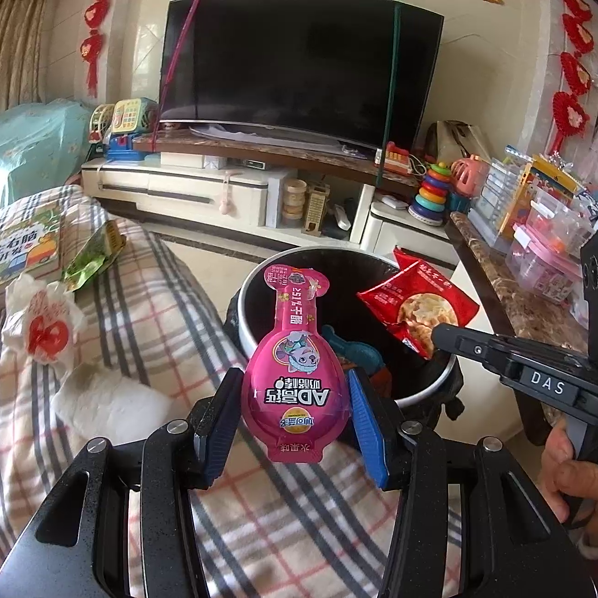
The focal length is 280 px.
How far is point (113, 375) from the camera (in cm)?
15.3
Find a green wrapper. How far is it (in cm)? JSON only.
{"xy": [94, 255], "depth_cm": 25.7}
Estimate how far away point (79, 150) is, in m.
1.099
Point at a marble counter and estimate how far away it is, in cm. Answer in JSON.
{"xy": [519, 299], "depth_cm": 41.5}
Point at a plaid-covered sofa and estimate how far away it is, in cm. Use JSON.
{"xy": [160, 322], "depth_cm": 22.5}
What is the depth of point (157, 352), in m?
0.208
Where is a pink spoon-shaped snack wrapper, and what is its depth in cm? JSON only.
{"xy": [296, 322], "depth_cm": 13.5}
